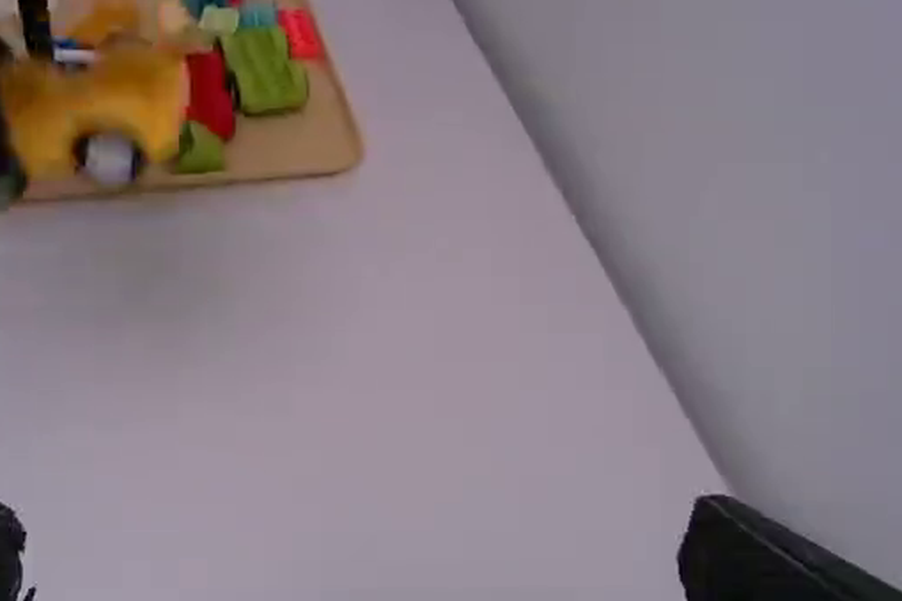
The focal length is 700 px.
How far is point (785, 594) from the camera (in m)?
0.073
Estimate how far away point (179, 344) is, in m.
0.433
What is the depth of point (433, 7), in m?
0.710
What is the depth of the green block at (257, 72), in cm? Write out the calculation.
Actual span ≈ 5.3 cm
Edge pixels: (235, 79), (295, 61)
Span in pixels = √((295 - 235)² + (79 - 61)²) = 63 px
Distance from the camera = focal length × actual span / span in pixels = 700 × 5.3 / 63 = 58.9 cm
